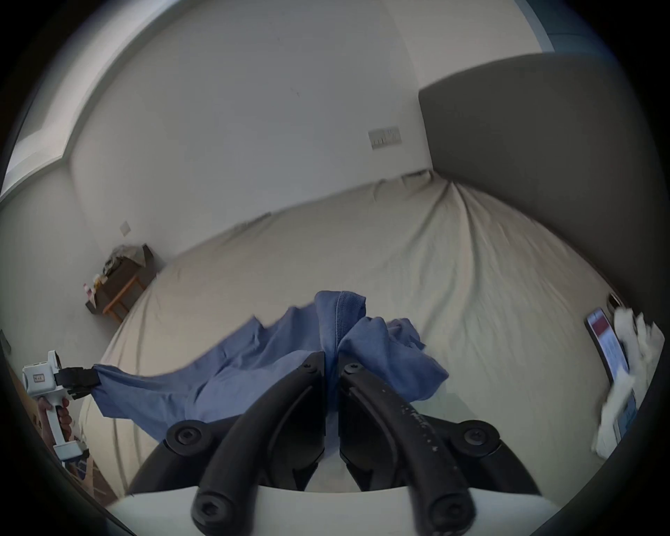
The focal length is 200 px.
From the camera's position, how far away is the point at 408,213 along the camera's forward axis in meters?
0.631

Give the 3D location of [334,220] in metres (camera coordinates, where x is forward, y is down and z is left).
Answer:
(0.762, -0.190, 0.001)

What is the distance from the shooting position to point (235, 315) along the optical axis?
1.505 feet

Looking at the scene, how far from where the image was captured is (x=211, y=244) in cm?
111.8

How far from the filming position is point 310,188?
1103 millimetres

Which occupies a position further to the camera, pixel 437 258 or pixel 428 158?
pixel 428 158

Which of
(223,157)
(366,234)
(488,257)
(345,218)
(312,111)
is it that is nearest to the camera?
(488,257)

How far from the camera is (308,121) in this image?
0.873 metres

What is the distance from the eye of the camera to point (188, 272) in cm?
86.0

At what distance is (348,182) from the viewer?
1.090 m

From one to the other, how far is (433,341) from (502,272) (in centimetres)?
22.3

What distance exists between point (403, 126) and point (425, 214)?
0.700 meters

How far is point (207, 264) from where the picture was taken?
84.5 centimetres

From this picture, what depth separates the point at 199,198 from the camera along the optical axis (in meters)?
1.071

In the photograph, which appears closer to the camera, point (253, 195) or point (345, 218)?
point (345, 218)

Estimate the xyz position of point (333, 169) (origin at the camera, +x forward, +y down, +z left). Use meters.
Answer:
(1.042, -0.567, 0.008)

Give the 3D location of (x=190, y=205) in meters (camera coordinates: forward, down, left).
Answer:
(1.089, -0.437, 1.006)

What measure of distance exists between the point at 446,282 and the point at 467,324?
0.104 metres

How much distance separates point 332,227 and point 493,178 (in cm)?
63.5

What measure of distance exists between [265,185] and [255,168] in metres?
0.124

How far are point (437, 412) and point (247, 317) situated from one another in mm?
431

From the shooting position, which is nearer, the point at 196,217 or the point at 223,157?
the point at 223,157

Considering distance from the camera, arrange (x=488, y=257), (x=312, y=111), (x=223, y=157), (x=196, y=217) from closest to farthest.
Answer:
1. (x=488, y=257)
2. (x=312, y=111)
3. (x=223, y=157)
4. (x=196, y=217)
